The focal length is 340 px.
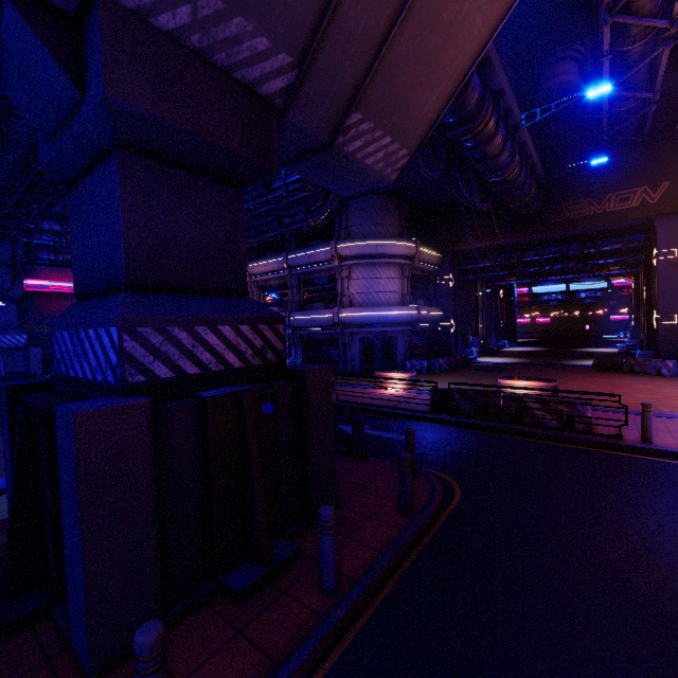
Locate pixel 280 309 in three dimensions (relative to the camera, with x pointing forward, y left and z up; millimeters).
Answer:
(28531, 4948, 2452)

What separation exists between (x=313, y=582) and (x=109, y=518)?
2.70 metres

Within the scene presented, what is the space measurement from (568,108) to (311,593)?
1151 inches

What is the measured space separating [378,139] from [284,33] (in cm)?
328

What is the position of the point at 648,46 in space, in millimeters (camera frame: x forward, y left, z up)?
(13867, -12675, 11982)

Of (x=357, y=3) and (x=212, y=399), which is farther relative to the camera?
(x=357, y=3)

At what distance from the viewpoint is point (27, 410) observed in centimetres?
446

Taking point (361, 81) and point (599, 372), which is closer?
point (361, 81)

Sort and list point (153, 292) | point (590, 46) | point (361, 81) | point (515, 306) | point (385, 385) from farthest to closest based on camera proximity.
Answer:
point (515, 306), point (590, 46), point (385, 385), point (361, 81), point (153, 292)

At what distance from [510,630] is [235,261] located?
6.37 m

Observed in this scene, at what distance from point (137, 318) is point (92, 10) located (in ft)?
12.1

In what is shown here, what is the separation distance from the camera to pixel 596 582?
4.64 meters

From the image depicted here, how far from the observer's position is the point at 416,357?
27.0 metres

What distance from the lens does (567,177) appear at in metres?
22.6

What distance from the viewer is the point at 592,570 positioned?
4.86 m

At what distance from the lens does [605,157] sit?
2014 centimetres

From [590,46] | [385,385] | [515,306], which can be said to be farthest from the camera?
[515,306]

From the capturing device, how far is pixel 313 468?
19.7 feet

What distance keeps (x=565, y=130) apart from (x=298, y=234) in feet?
64.7

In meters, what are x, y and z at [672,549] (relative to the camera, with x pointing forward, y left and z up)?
(5.23, -5.14, -3.25)

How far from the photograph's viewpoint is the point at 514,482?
7.57m

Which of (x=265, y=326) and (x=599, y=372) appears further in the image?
(x=599, y=372)

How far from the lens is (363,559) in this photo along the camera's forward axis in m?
4.98
